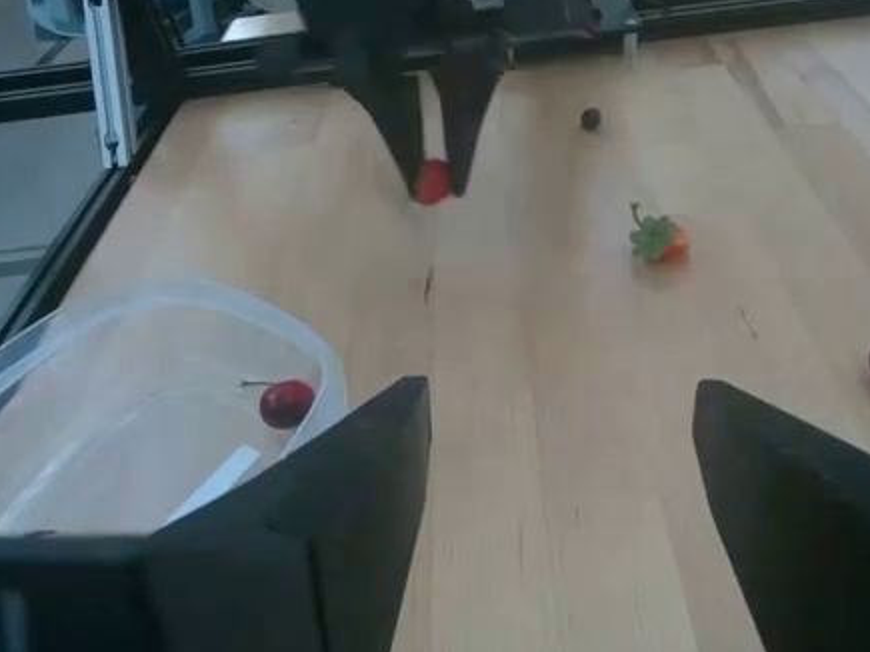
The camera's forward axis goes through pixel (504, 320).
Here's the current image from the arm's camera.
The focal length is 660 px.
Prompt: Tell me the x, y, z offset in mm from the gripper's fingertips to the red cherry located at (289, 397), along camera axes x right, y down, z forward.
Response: (-110, 17, 190)

